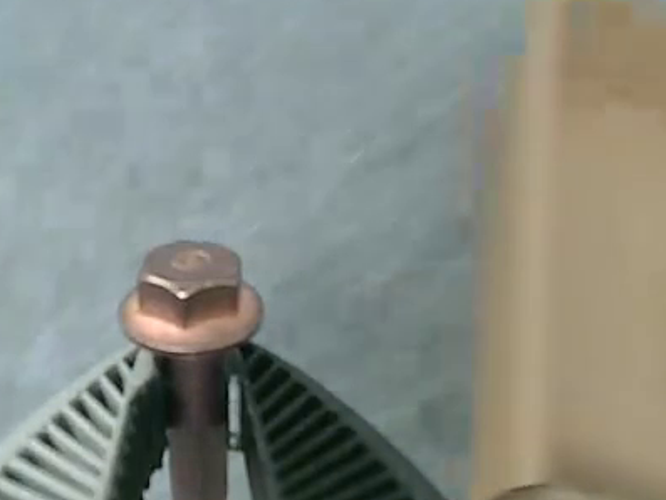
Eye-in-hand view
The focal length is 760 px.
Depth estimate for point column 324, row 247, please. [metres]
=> The depth is 0.227 metres.
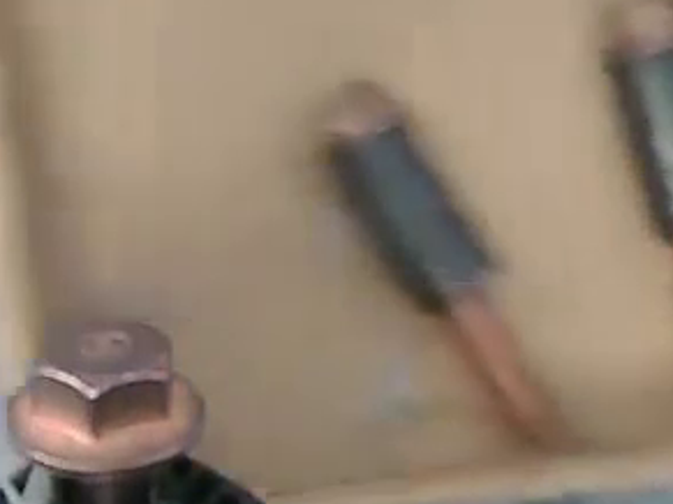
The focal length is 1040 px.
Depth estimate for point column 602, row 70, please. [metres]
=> The depth is 0.255 metres.
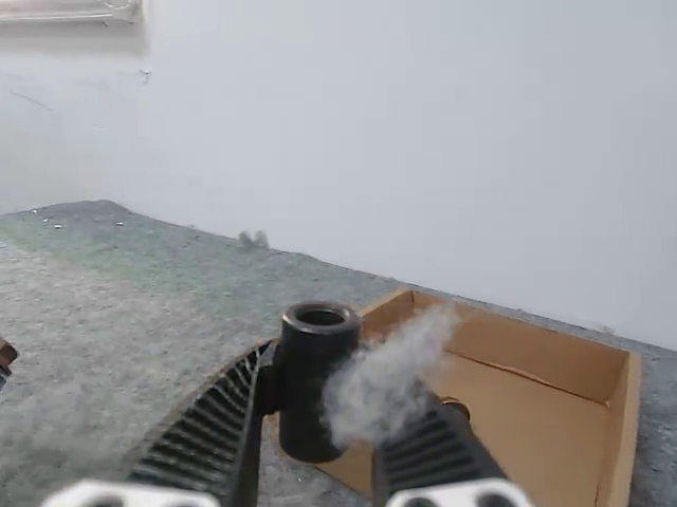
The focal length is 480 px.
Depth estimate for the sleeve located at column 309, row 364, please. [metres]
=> The depth is 0.111 metres.
